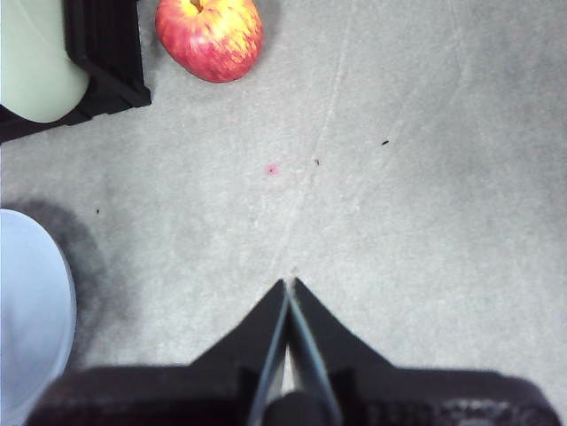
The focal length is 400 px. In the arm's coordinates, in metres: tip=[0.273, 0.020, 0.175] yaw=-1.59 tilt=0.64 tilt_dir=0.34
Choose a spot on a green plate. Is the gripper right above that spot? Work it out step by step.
Green plate: pixel (32, 61)
Spot straight below the gripper: (344, 296)
Gap right in the picture ≈ -0.178 m
Gap up in the picture ≈ 0.138 m
Picture right, in the arm's axes = (cos(yaw), sin(yaw)) = (cos(-1.59), sin(-1.59)) = (-0.019, -1.000)
Picture up, in the arm's axes = (-sin(yaw), cos(yaw)) = (1.000, -0.019)
Move = gap right * picture right + gap up * picture up = -0.178 * (-0.019, -1.000) + 0.138 * (1.000, -0.019) = (0.141, 0.175) m
Target = tip + move = (0.273, 0.020) + (0.141, 0.175) = (0.414, 0.195) m
Length of the move = sqrt(0.141^2 + 0.175^2) = 0.225 m
Lined up (within 0.02 m)? 0.225 >= 0.02, so no
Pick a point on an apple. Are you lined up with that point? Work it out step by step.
Apple: pixel (209, 35)
Spot straight below the gripper: (344, 296)
Gap right in the picture ≈ -0.082 m
Gap up in the picture ≈ 0.173 m
Picture right, in the arm's axes = (cos(yaw), sin(yaw)) = (cos(-1.59), sin(-1.59)) = (-0.019, -1.000)
Picture up, in the arm's axes = (-sin(yaw), cos(yaw)) = (1.000, -0.019)
Move = gap right * picture right + gap up * picture up = -0.082 * (-0.019, -1.000) + 0.173 * (1.000, -0.019) = (0.175, 0.079) m
Target = tip + move = (0.273, 0.020) + (0.175, 0.079) = (0.448, 0.099) m
Length of the move = sqrt(0.175^2 + 0.079^2) = 0.192 m
Lined up (within 0.02 m)? 0.192 >= 0.02, so no
